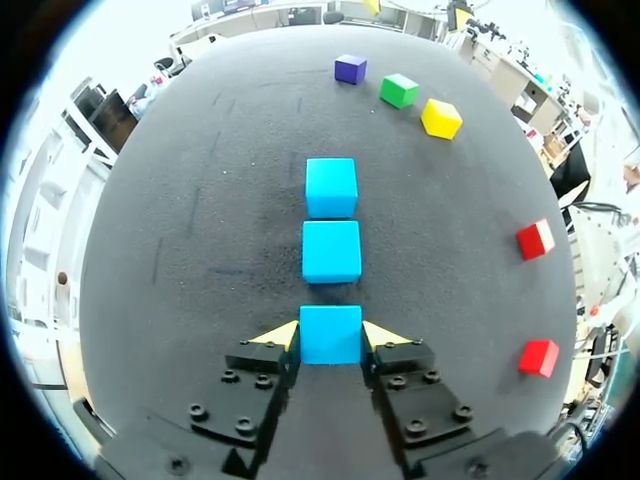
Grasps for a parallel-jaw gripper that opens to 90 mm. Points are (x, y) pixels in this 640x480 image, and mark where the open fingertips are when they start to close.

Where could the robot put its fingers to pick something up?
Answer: [[290, 258], [370, 258]]

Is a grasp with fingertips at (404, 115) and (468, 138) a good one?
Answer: Yes

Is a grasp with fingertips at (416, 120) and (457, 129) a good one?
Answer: Yes

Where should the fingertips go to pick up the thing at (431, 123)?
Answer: [[422, 104], [452, 149]]

